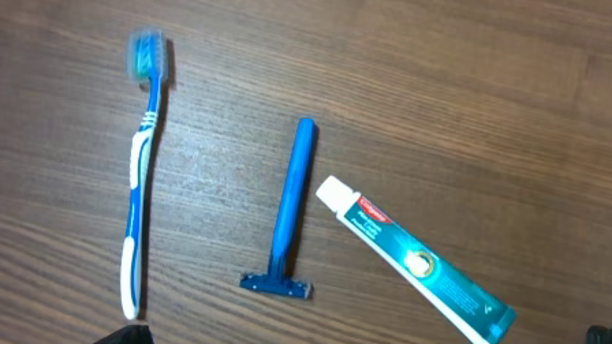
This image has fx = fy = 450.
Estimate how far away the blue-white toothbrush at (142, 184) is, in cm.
29.4
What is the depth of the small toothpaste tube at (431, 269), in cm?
27.5
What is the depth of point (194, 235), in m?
0.28
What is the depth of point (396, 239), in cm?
26.5
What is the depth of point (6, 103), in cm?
29.3
